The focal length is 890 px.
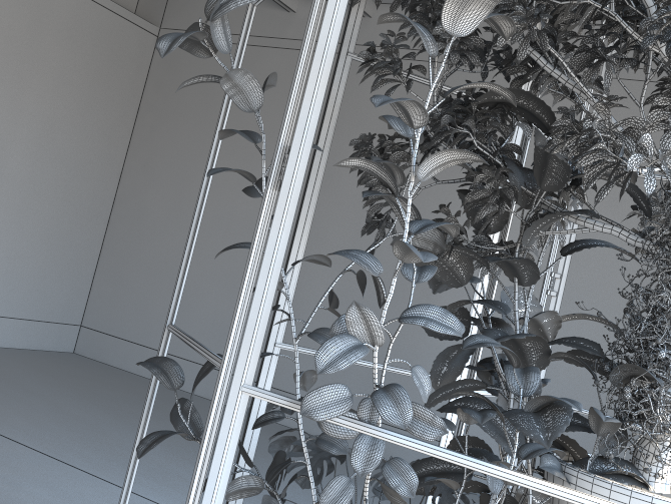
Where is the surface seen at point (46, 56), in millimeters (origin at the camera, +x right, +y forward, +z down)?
(-2949, 9026, -1995)

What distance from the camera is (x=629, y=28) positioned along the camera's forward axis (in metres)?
2.39

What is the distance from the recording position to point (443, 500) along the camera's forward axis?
2.88 meters

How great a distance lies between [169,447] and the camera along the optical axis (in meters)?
6.56

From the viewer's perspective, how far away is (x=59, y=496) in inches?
188

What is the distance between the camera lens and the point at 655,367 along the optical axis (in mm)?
2450

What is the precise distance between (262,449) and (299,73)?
18.3 ft

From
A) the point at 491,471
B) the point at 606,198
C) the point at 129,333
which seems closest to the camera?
the point at 491,471

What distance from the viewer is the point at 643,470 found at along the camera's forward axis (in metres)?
2.47

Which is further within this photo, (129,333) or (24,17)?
(129,333)

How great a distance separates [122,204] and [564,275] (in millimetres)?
6962

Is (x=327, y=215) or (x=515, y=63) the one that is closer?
(x=515, y=63)

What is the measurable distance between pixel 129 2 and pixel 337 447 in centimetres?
912

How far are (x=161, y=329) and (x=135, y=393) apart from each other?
1.24m

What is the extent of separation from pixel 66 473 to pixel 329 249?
4.07 metres

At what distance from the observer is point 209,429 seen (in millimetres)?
2109

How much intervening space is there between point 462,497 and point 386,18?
1691mm

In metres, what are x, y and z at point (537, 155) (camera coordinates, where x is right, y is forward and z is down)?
(0.62, 2.70, -0.29)

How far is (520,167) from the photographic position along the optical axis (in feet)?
9.64

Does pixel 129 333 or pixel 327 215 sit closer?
pixel 327 215

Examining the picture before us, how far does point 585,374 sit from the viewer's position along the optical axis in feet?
24.4

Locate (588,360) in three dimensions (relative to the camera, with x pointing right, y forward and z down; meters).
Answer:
(0.77, 2.72, 0.33)

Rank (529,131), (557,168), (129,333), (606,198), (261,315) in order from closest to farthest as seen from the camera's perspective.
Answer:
(261,315), (557,168), (529,131), (606,198), (129,333)
